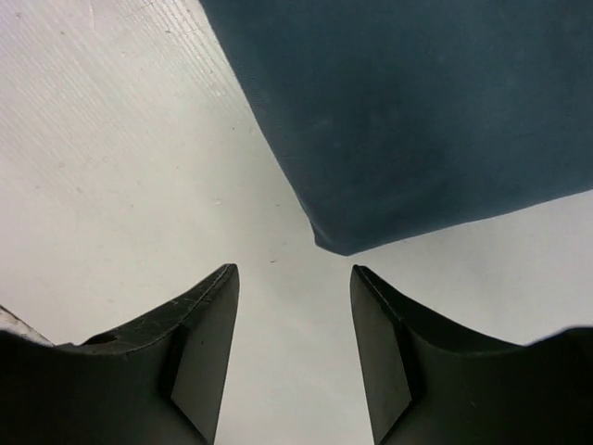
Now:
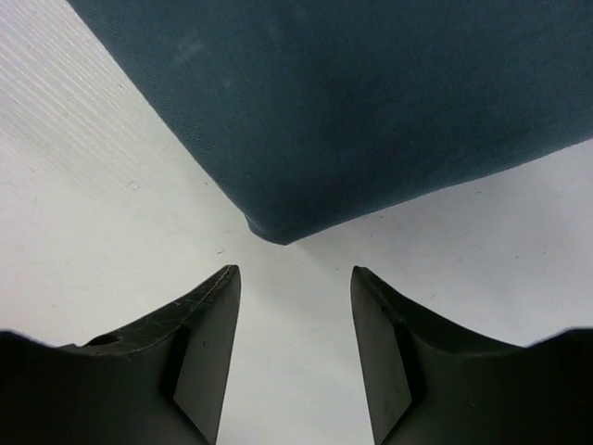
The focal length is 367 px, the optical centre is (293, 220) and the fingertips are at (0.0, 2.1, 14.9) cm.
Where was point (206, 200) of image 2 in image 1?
[273, 218]
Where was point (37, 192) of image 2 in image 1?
[136, 200]
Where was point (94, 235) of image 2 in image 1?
[170, 239]
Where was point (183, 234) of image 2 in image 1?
[247, 244]
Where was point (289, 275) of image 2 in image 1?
[327, 284]
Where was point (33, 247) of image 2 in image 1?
[113, 245]
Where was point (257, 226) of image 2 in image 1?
[326, 239]
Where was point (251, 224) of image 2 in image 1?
[319, 238]
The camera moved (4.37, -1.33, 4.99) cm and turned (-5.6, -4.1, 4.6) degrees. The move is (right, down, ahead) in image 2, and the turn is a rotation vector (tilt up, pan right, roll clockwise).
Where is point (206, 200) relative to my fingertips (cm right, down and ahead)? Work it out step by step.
Match in image 1: (273, 218)
Lens distortion: small
Without the rotation = (273, 218) rotated by (5.6, 4.1, -4.6) degrees = (298, 183)
Parallax in x = 298 − 206 = 92 px
Pixels from centre = 298 − 293 = 5 px
Depth = (focal length × move right − pixels from centre × move ahead) / parallax = (367 × 4.37 − 5 × 4.99) / 92 = (1603.79 − 24.95) / 92 = 1578.84 / 92 = 17.2 cm
Right of the camera = (x − centre x) × depth / focal length = (206 − 293) × 17.2 / 367 = -4.1 cm
Down from the camera = (y − centre y) × depth / focal length = (200 − 220) × 17.2 / 367 = -0.9 cm
From the fingertips = (right, down, depth) − fingertips = (-4.1, -0.9, 17.2) − (0.0, 2.1, 14.9) = (-4.1, -3.0, 2.3) cm
Is that point where the fingertips would close? no
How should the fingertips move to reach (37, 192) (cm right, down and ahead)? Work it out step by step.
Match in image 1: (136, 200)
Lens distortion: small
Without the rotation = (136, 200) rotated by (5.6, 4.1, -4.6) degrees = (163, 176)
Parallax in x = 163 − 37 = 126 px
Pixels from centre = 163 − 293 = -130 px
Depth = (focal length × move right − pixels from centre × move ahead) / parallax = (367 × 4.37 − (-130) × 4.99) / 126 = (1603.79 − (-648.7)) / 126 = 2252.49 / 126 = 17.9 cm
Right of the camera ≈ -12.7 cm
Down from the camera ≈ -1.4 cm
From the fingertips = (right, down, depth) − fingertips = (-12.7, -1.4, 17.9) − (0.0, 2.1, 14.9) = (-12.7, -3.5, 3.0) cm
Is that point where the fingertips would close? no
